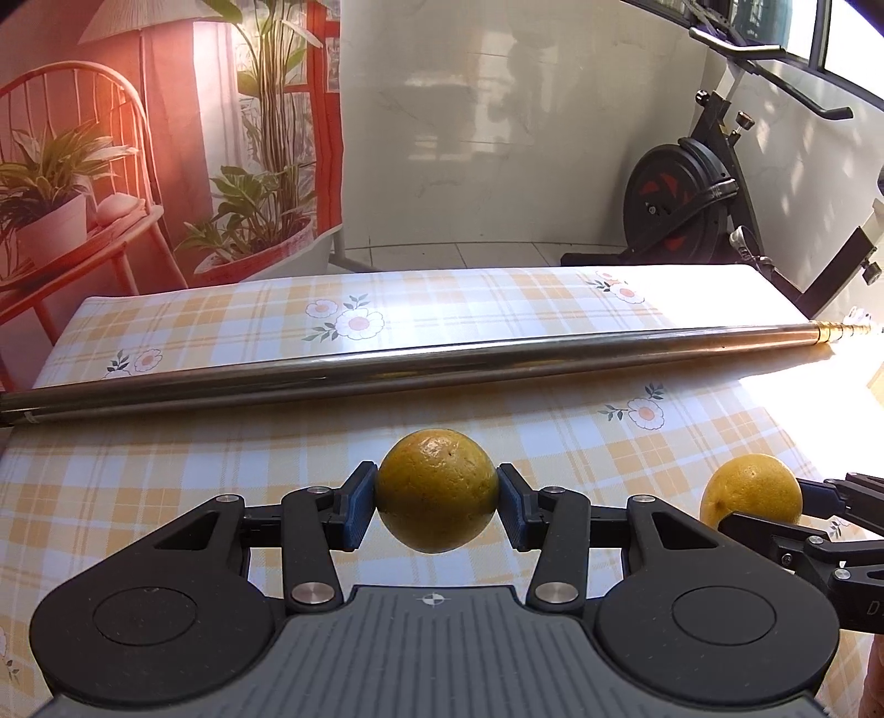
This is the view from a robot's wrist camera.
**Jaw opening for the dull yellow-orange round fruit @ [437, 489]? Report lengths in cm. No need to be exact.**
Just about 4 cm.

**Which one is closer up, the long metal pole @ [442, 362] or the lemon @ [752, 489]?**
The lemon.

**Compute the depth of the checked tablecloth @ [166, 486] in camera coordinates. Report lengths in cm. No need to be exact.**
Approximately 21 cm.

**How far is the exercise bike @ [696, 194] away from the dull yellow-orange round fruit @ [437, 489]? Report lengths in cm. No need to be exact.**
Looks like 121 cm.

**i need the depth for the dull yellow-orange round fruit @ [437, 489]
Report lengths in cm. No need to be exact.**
The camera is 12 cm from the dull yellow-orange round fruit @ [437, 489].

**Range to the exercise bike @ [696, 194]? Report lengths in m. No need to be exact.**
Close to 0.91 m.

